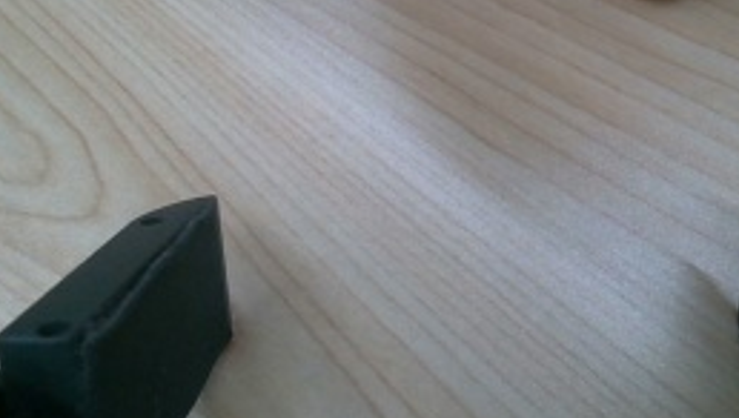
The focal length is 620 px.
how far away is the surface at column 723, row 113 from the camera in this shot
4 inches

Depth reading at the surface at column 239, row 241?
4 inches

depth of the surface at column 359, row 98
5 inches

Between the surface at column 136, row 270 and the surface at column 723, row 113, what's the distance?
4 inches

